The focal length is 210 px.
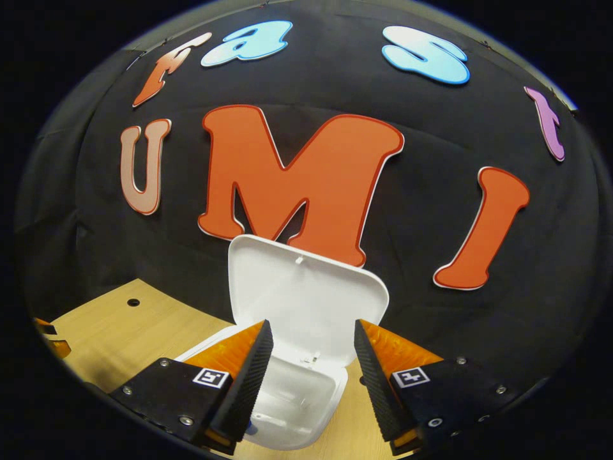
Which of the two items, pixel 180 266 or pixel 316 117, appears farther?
pixel 180 266

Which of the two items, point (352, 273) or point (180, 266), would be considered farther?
point (180, 266)

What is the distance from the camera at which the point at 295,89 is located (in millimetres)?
265

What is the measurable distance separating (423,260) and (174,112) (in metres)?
0.636

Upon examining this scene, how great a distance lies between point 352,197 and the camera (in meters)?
0.313

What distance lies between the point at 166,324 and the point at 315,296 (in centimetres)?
59.9

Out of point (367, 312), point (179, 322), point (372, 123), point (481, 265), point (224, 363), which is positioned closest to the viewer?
point (224, 363)

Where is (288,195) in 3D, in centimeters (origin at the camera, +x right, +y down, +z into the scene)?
(-2.9, -6.5, 33.2)

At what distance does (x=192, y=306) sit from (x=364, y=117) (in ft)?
2.476

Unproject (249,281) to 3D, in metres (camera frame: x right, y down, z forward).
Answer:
(-0.069, 0.069, 0.231)

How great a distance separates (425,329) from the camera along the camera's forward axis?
382 mm

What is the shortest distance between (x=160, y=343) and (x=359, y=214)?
65.3 cm

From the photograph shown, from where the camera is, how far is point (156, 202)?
41.1cm

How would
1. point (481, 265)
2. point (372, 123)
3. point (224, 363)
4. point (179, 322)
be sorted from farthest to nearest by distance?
point (179, 322), point (481, 265), point (372, 123), point (224, 363)

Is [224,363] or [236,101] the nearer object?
[224,363]

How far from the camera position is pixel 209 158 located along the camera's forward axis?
33.5cm

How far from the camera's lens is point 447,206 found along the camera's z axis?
282 mm

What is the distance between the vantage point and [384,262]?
0.345 meters

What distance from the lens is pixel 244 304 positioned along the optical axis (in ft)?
0.806

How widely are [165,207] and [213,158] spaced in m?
0.209

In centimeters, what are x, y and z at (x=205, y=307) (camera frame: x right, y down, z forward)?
(-32.0, 27.2, 54.2)

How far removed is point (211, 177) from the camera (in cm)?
35.0

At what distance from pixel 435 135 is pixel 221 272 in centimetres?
53.9
